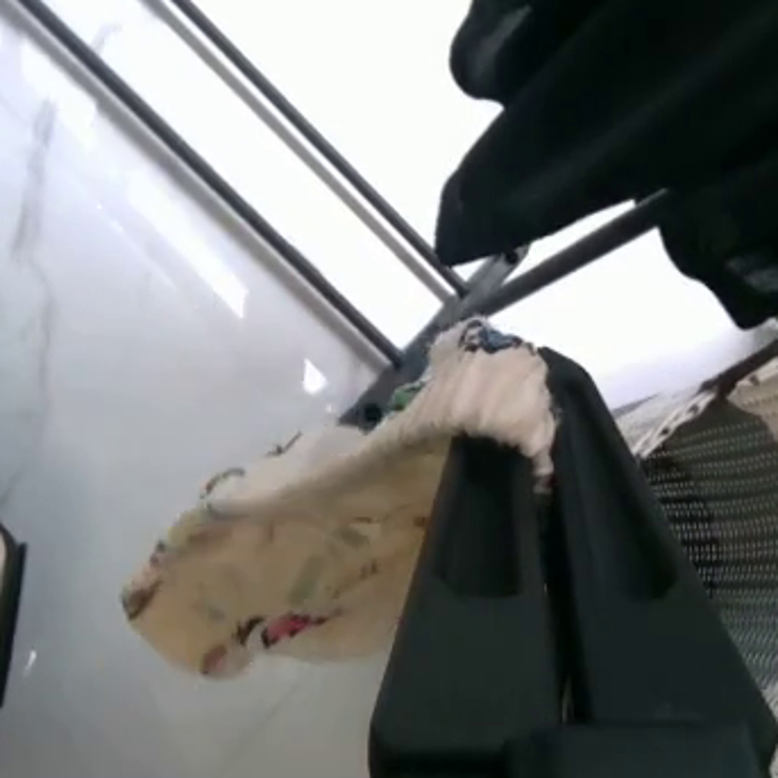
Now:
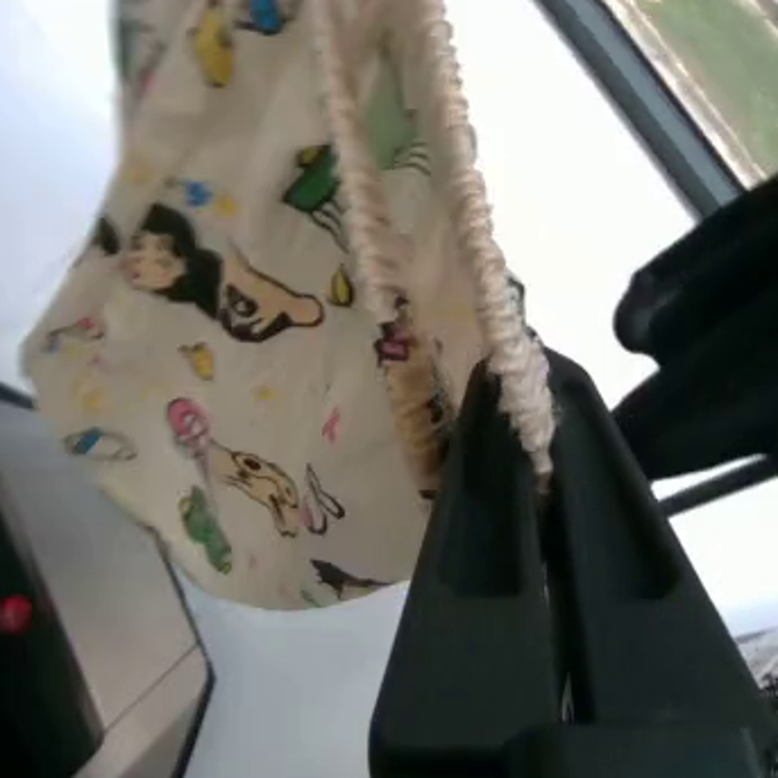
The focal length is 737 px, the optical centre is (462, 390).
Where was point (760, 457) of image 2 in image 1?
[629, 213]
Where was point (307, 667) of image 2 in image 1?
[166, 504]
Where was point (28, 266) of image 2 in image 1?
out of view
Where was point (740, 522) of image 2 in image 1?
[625, 287]
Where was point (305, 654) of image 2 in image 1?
[160, 491]
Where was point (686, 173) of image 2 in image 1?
out of view
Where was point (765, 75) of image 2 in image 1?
out of view
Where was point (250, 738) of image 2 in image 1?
[114, 585]
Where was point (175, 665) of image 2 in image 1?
out of view
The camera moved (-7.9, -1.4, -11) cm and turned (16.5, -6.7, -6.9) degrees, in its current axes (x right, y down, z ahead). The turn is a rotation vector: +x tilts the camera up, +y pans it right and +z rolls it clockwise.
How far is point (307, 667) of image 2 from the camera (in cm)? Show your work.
Match in image 1: (166, 504)
Lens distortion: small
Without the rotation = (166, 504) rotated by (-16.5, 6.7, 6.9) degrees = (218, 693)
Shift in x = 218 - 307 = -89 px
Pixels from centre = 218 - 462 = -244 px
Depth = (focal length * move right - pixels from centre * move ahead) / shift = (737 * (-7.9) - (-244) * (-11)) / (-89) = (-5822.3 - 2684) / (-89) = -8506.3 / (-89) = 95.6 cm
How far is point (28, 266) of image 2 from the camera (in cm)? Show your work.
Match in image 1: out of view, so can't triangulate
Depth ~ 90.6 cm
